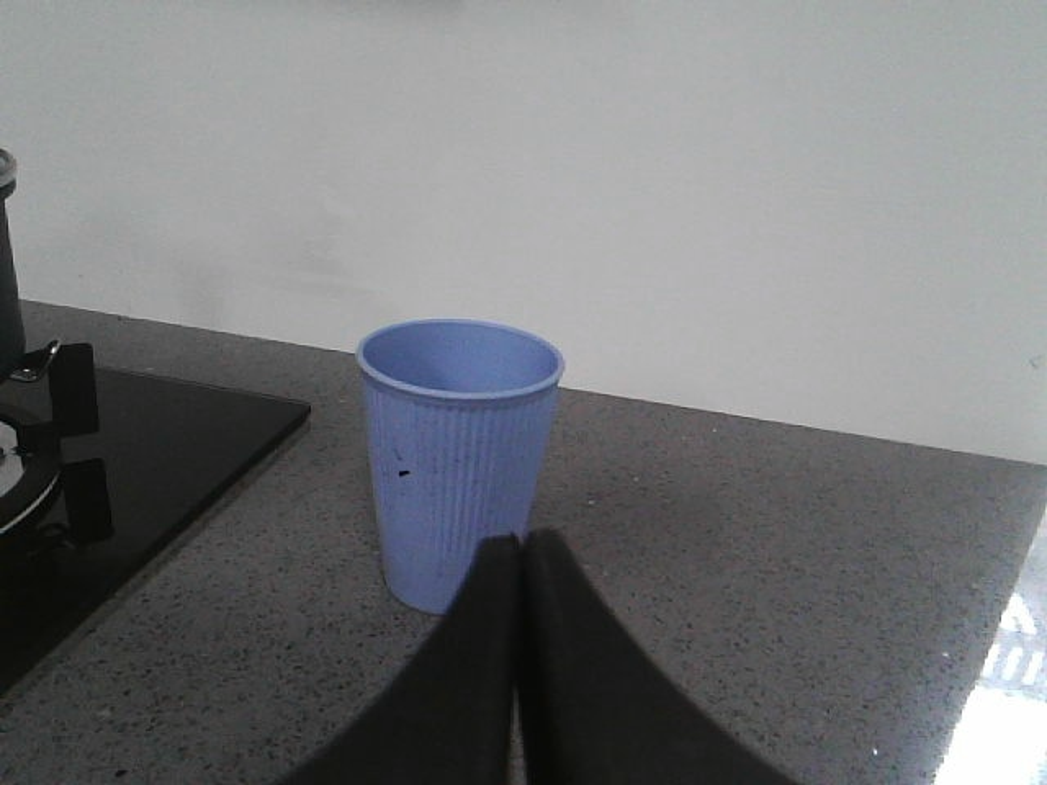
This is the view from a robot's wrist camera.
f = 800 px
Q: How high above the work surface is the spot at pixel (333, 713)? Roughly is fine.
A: 0 cm
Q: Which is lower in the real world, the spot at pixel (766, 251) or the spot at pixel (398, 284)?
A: the spot at pixel (398, 284)
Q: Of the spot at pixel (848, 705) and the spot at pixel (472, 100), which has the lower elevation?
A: the spot at pixel (848, 705)
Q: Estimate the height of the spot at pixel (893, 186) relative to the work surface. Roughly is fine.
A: 16 cm
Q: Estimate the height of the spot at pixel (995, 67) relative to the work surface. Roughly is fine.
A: 23 cm
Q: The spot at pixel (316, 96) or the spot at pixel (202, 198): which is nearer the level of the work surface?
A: the spot at pixel (202, 198)
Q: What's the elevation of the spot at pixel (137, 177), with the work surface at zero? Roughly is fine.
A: 11 cm
